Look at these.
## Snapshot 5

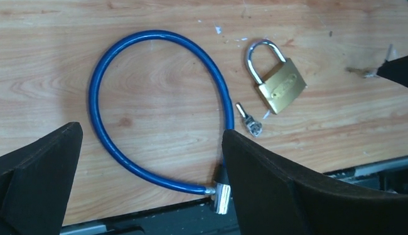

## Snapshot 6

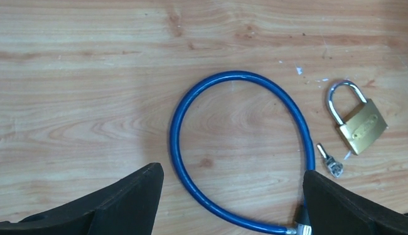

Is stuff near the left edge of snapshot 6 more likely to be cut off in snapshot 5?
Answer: Yes
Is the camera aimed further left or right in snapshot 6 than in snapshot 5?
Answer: Left
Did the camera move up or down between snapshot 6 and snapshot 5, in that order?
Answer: Down
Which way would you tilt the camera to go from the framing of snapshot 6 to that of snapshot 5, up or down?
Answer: Down
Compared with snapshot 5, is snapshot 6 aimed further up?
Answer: Yes
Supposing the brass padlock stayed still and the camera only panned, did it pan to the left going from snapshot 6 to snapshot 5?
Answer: No
